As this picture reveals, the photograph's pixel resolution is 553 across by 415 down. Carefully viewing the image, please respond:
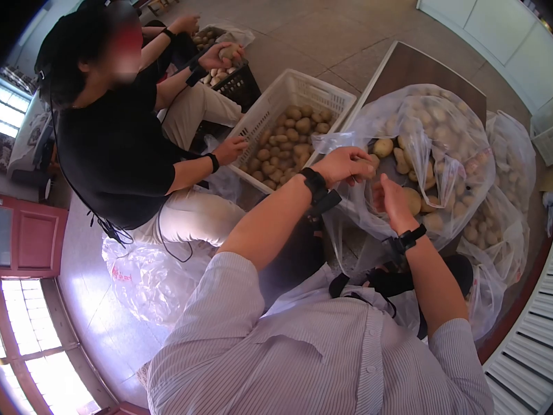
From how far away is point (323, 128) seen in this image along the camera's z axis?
2.859 feet

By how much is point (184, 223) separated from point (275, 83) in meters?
0.62

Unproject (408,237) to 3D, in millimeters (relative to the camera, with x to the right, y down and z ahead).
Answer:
(271, 60, 374)

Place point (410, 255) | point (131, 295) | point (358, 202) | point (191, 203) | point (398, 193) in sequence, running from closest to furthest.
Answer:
point (410, 255) → point (398, 193) → point (191, 203) → point (358, 202) → point (131, 295)

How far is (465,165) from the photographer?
1.607 feet

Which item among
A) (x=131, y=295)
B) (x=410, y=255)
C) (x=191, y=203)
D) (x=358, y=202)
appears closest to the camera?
(x=410, y=255)

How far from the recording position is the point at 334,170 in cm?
41.2

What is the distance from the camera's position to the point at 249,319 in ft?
0.80

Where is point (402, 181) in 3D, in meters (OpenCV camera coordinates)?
(0.403, -0.088, 0.597)

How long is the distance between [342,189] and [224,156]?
39.0 cm

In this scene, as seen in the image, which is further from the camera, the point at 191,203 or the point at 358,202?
the point at 358,202

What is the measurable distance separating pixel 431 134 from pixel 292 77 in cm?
57.9

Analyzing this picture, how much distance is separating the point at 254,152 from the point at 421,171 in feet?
2.23

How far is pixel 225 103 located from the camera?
781 mm

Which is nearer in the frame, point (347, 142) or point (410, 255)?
point (410, 255)

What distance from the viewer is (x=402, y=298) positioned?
0.44m

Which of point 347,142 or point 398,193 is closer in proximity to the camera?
point 398,193

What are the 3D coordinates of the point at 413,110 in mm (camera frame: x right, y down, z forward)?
(432, -320, 529)

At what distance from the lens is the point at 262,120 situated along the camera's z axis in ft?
2.74

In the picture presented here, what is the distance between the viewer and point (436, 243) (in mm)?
512

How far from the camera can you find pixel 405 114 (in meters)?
0.48

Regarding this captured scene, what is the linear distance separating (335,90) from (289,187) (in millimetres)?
553

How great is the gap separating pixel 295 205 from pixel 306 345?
0.772 ft
